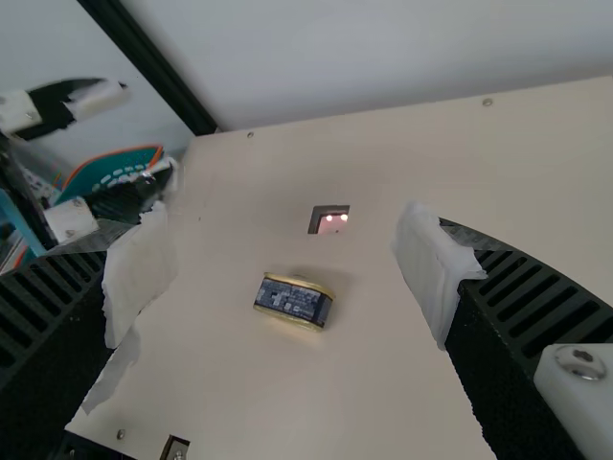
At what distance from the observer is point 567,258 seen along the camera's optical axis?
0.41m

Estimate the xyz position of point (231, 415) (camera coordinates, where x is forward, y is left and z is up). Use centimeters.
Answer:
(48.3, 9.9, -24.0)

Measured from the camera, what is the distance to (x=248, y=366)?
1.665 feet

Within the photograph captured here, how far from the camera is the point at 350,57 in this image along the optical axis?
636mm

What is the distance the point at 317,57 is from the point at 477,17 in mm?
256

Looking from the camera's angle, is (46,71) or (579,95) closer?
(579,95)

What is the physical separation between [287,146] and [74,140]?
0.74 m

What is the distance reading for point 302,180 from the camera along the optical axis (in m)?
0.64

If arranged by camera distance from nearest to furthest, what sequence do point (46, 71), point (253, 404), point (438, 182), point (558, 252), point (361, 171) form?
point (558, 252) → point (253, 404) → point (438, 182) → point (361, 171) → point (46, 71)

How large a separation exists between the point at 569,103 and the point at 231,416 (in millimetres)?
618

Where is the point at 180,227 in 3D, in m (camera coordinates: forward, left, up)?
(0.703, 0.238, 0.004)

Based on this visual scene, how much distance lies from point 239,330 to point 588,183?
1.600 feet

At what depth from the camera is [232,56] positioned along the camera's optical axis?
2.276 feet

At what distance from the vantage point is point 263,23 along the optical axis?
2.039 feet

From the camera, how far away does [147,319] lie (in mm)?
620

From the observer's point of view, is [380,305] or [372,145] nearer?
[380,305]

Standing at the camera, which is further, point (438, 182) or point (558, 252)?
point (438, 182)

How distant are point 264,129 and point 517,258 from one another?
0.71 m

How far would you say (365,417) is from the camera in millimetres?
419

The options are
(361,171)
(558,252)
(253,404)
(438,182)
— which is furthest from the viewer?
(361,171)

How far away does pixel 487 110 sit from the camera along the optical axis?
55.9 centimetres

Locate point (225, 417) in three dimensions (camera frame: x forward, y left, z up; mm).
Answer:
(484, 106, -243)

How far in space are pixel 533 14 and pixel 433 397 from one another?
0.52 meters
